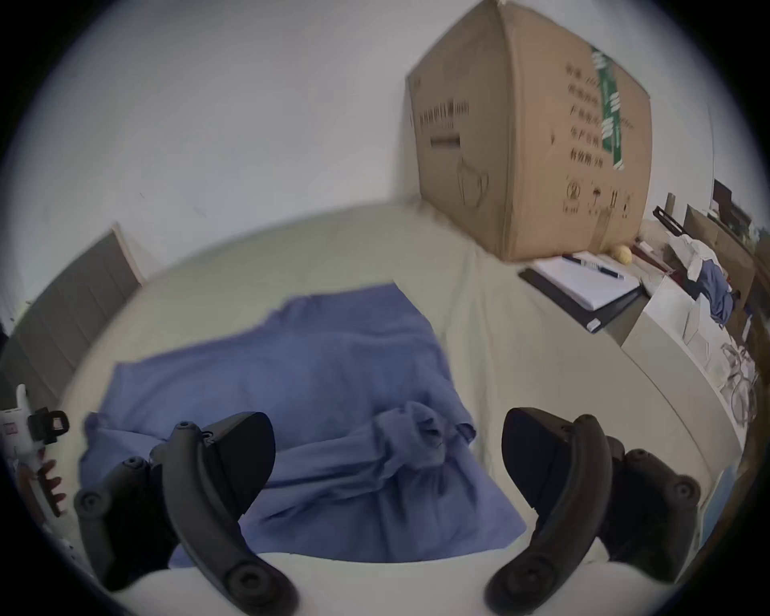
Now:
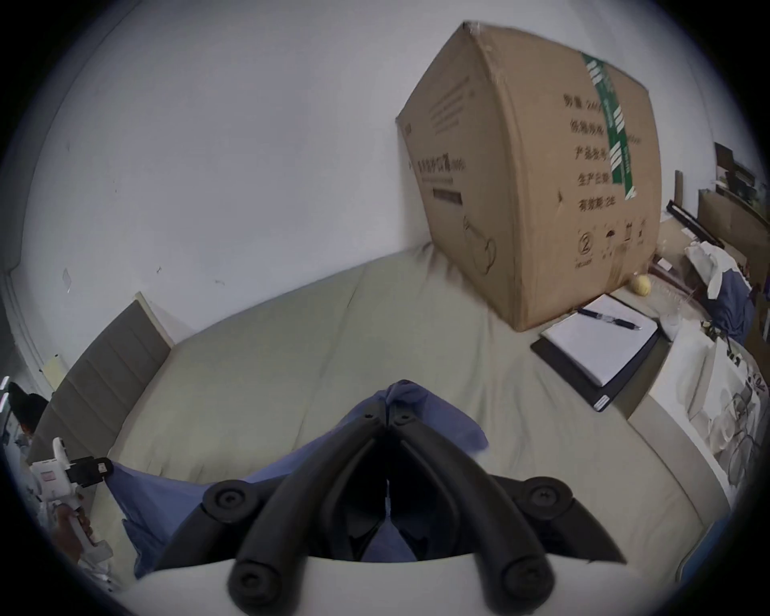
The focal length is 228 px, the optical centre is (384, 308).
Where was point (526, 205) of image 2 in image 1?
[522, 135]
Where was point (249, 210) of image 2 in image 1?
[243, 142]
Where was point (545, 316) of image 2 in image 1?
[531, 253]
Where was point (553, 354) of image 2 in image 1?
[541, 282]
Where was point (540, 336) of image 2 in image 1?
[527, 267]
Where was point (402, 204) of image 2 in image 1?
[397, 155]
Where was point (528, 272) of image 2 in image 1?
[519, 199]
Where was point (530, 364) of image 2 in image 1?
[519, 286]
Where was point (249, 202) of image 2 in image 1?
[245, 133]
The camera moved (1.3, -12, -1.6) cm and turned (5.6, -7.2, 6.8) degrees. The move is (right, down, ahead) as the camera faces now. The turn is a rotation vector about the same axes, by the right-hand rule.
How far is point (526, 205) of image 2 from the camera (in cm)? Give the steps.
Same point in image 1: (522, 135)
Lens distortion: too large to triangulate
Depth ≈ 25.1 cm
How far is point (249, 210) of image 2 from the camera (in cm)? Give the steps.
Same point in image 1: (243, 142)
Lens distortion: too large to triangulate
Depth ≈ 74.0 cm
